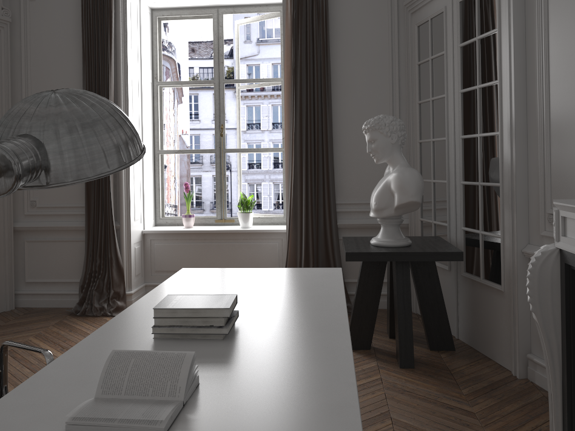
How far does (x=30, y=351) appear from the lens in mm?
3989

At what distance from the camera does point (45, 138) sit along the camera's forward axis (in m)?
0.69

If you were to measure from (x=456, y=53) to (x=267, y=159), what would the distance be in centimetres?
490

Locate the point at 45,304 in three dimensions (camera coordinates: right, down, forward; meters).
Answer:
(-2.31, 0.85, 5.21)

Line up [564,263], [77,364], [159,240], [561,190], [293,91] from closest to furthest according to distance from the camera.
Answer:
1. [77,364]
2. [564,263]
3. [561,190]
4. [293,91]
5. [159,240]

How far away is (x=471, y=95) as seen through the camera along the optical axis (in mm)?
3718

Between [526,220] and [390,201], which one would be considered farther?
[390,201]

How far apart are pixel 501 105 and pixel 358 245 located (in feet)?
4.34

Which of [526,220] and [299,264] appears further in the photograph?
[299,264]

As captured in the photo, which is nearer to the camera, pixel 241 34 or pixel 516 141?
pixel 516 141

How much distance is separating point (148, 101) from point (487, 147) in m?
3.49

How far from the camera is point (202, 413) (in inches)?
51.1

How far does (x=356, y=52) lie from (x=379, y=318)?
2.37 meters

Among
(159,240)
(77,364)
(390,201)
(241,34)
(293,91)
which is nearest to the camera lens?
(77,364)

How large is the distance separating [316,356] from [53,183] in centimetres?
113

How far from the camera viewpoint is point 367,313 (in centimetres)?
389

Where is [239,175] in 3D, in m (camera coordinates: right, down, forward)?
(-0.55, -0.46, 6.13)

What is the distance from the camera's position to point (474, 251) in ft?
12.5

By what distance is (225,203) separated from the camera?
5688mm

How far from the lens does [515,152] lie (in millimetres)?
3233

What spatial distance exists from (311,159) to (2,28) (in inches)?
124

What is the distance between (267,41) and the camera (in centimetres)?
832

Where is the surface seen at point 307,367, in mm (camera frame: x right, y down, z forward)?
(58, 429, 1572)
